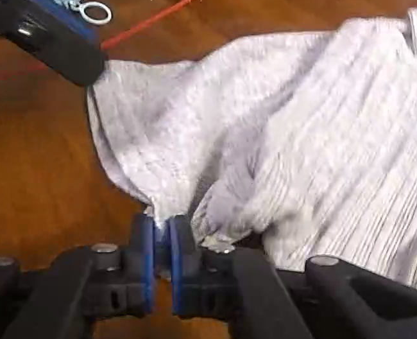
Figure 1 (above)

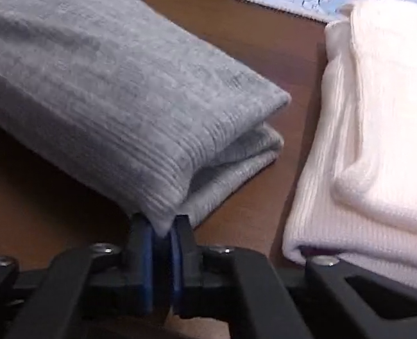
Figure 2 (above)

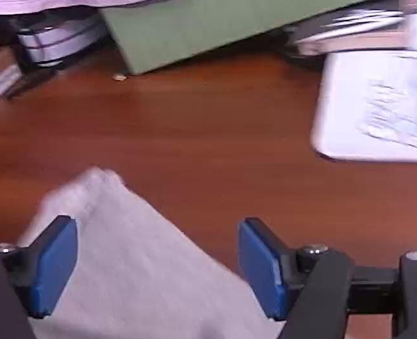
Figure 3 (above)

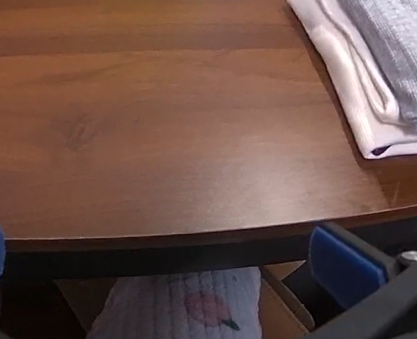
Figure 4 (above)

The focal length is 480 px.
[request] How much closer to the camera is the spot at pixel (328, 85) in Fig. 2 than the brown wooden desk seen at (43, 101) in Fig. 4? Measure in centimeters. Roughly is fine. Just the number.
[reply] 9
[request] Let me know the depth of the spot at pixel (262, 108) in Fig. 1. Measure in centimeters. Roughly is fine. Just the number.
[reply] 24
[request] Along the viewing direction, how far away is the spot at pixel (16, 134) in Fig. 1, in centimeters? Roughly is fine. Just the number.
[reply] 23
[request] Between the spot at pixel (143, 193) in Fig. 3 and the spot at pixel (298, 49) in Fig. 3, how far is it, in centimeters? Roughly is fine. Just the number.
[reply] 18
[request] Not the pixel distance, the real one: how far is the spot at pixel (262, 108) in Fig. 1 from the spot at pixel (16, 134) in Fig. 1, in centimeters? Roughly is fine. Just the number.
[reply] 13
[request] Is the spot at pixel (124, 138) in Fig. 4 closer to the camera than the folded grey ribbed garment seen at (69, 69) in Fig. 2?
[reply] nope
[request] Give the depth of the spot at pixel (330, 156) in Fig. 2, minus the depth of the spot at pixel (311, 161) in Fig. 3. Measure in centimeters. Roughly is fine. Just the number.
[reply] -14
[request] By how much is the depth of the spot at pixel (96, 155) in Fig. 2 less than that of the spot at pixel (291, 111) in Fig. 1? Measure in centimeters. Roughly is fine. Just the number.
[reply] 8
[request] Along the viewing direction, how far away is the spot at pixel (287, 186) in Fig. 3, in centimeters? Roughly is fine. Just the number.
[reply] 33
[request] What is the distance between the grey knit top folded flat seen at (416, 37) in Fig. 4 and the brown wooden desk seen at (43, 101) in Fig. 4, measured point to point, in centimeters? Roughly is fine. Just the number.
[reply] 28
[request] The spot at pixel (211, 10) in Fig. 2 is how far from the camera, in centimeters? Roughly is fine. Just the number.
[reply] 36
